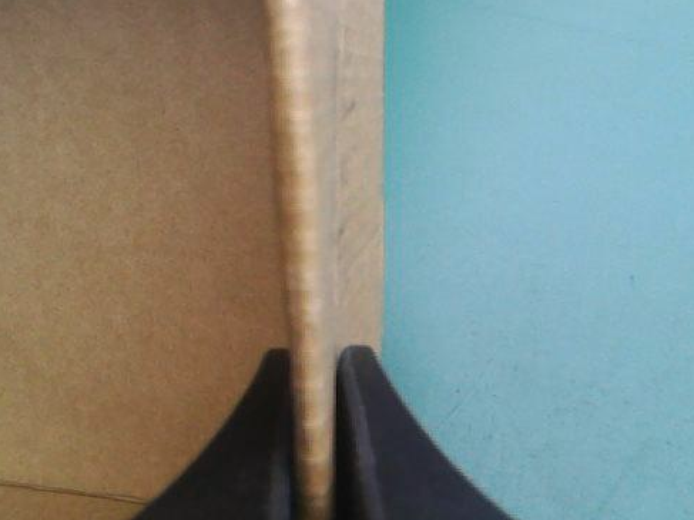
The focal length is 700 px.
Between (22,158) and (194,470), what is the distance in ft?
0.404

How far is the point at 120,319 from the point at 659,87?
0.388 meters

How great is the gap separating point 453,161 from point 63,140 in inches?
11.99

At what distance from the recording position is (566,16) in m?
0.469

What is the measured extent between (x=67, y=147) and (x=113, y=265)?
0.032 m

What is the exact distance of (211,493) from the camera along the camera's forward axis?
77 millimetres

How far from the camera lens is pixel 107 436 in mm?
190

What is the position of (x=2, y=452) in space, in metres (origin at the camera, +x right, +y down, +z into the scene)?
(-0.096, 0.053, 0.197)

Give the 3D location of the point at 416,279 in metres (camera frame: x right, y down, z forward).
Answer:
(0.041, 0.012, 0.418)

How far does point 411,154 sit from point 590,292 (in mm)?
133

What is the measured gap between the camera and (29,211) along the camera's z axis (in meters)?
0.178

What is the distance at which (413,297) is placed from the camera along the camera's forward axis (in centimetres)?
41.5

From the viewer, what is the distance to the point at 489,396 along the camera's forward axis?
1.290 feet

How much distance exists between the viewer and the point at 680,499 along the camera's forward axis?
0.370 m

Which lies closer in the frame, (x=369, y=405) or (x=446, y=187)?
(x=369, y=405)

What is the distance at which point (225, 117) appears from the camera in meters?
0.163

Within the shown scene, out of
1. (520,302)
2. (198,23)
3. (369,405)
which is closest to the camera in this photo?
(369,405)

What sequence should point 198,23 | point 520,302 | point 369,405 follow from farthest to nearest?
point 520,302 > point 198,23 > point 369,405

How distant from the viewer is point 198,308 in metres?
0.177

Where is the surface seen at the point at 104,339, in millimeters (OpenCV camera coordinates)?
(-63, 21, 183)

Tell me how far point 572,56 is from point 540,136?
0.206ft

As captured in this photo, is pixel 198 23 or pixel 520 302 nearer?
pixel 198 23
